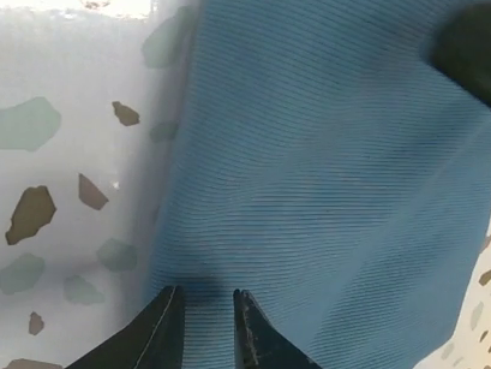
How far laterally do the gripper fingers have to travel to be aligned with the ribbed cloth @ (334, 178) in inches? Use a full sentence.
With respect to the gripper tips, the lateral displacement of the ribbed cloth is 2 inches to the right.

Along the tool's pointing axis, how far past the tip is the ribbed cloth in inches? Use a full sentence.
The ribbed cloth lies ahead of the gripper tips, along the gripper axis, by 2 inches.

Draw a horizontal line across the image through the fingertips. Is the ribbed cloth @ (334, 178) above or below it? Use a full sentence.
The ribbed cloth @ (334, 178) appears above the fingertips in the image.

